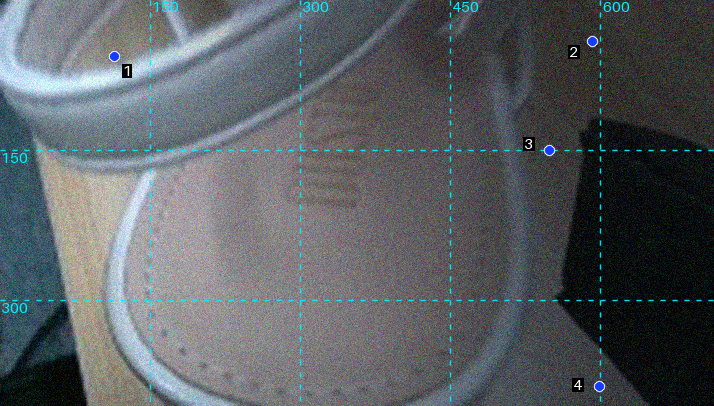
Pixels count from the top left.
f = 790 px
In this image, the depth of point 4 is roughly 15 cm.
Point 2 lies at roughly 20 cm from the camera.
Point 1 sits 20 cm from the camera.
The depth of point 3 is 18 cm.
